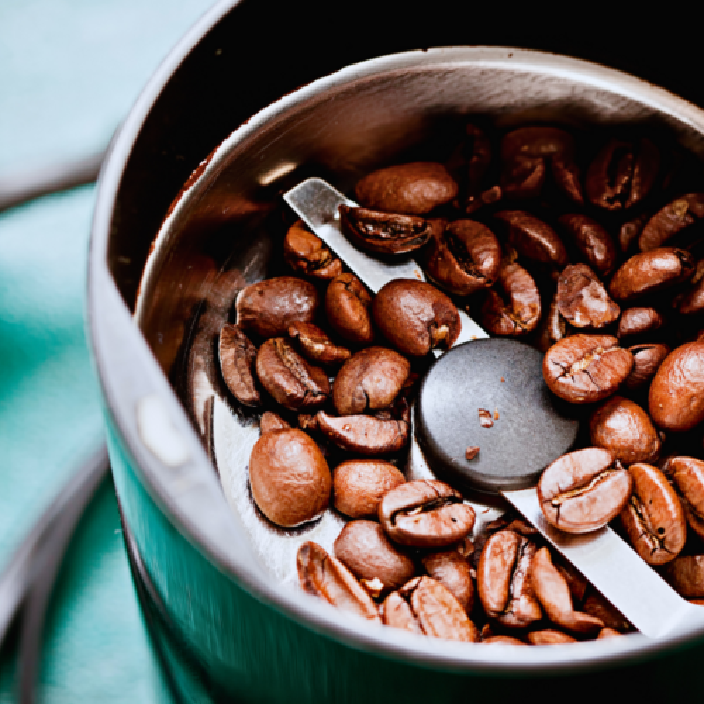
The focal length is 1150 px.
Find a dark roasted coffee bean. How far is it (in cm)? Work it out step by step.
Position in the image: (407, 189)
Opposite edges: (355, 192), (456, 185)
Apparent size = √((456 − 355)² + (192 − 185)²) = 101 px
True size ≈ 1.3 cm
Distance = focal length × true size ÷ apparent size = 1150 × 1.3 ÷ 101 = 14.8 cm
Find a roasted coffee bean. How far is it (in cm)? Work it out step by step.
Position in the image: (654, 517)
Opposite edges: (644, 465), (663, 563)
Apparent size = √((663 − 644)² + (563 − 465)²) = 100 px
True size ≈ 1.1 cm
Distance = focal length × true size ÷ apparent size = 1150 × 1.1 ÷ 100 = 12.7 cm
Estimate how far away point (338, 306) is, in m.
0.137
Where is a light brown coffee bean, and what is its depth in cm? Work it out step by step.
Position in the image: (289, 478)
Opposite edges: (275, 431), (303, 523)
Apparent size = √((303 − 275)² + (523 − 431)²) = 96 px
True size ≈ 1.1 cm
Distance = focal length × true size ÷ apparent size = 1150 × 1.1 ÷ 96 = 13.2 cm
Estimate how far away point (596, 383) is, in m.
0.131
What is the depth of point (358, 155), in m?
0.156
